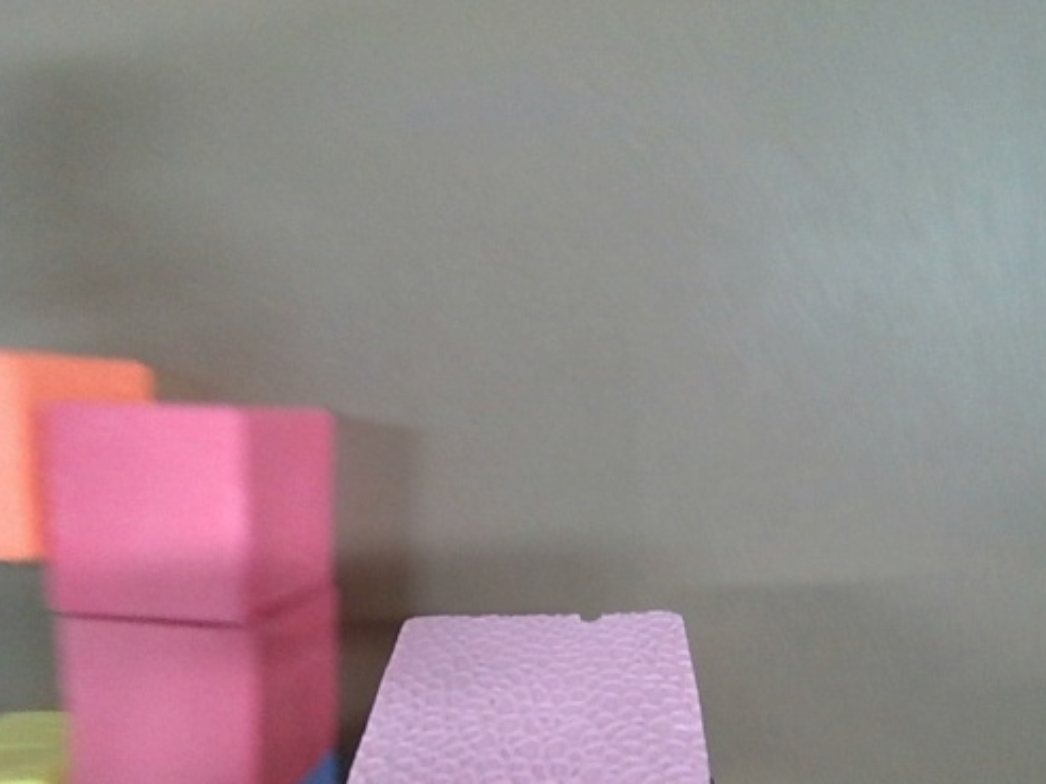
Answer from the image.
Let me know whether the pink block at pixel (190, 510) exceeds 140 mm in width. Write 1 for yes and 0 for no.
0

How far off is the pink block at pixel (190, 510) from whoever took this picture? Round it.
~22 cm.

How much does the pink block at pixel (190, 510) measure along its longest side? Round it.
~8 cm.

